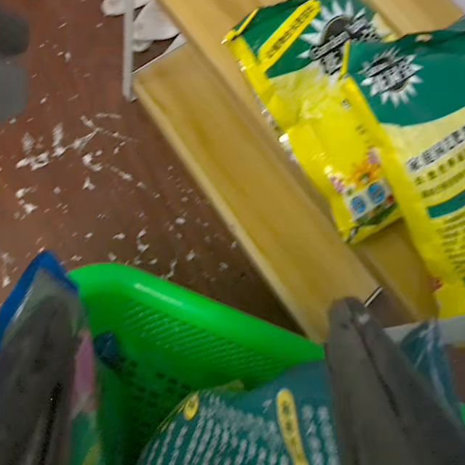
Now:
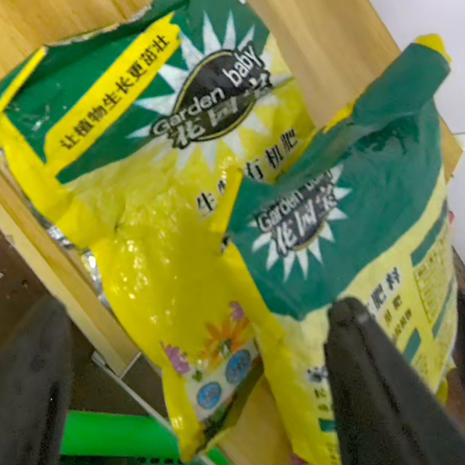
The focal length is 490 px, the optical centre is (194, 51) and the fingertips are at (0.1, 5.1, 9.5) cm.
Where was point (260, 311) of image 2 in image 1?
[375, 125]
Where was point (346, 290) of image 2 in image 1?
[430, 125]
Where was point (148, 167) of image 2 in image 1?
[312, 83]
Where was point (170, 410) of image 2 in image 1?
[336, 220]
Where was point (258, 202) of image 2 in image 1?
[362, 59]
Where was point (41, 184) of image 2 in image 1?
[257, 77]
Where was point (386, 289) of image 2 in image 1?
[463, 135]
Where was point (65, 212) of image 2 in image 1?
[271, 98]
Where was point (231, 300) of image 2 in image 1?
[365, 150]
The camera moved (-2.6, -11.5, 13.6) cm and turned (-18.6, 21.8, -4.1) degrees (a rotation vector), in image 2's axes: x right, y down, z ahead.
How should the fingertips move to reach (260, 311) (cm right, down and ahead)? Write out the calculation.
Same point in image 1: (375, 125)
Lens distortion: small
Corrected for the turn = (375, 125) rotated by (18.6, -21.8, 4.1) degrees = (180, -31)
Shift in y = -31 − 311 = -342 px
Pixels from centre = -31 − 51 = -82 px
Depth = (focal length × move down − pixels from centre × move ahead) ÷ shift = (490 × (-11.5) − (-82) × 13.6) ÷ (-342) = (-5635 − (-1115.2)) ÷ (-342) = -4519.8 ÷ (-342) = 13.2 cm
Right of the camera ≈ 1.8 cm
Down from the camera ≈ 6.6 cm
From the fingertips = (right, down, depth) − fingertips = (1.8, 6.6, 13.2) − (0.1, 5.1, 9.5) = (1.7, 1.5, 3.7) cm
Would closing now pinch that exact spot? no
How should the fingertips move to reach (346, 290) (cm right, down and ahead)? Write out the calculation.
Same point in image 1: (430, 125)
Lens distortion: small
Corrected for the turn = (430, 125) rotated by (18.6, -21.8, 4.1) degrees = (227, -28)
Shift in y = -28 − 290 = -318 px
Pixels from centre = -28 − 51 = -79 px
Depth = (focal length × move down − pixels from centre × move ahead) ÷ shift = (490 × (-11.5) − (-79) × 13.6) ÷ (-318) = (-5635 − (-1074.4)) ÷ (-318) = -4560.6 ÷ (-318) = 14.3 cm
Right of the camera ≈ 4.5 cm
Down from the camera ≈ 6.6 cm
From the fingertips = (right, down, depth) − fingertips = (4.5, 6.6, 14.3) − (0.1, 5.1, 9.5) = (4.4, 1.5, 4.8) cm
Would closing now pinch that exact spot? no
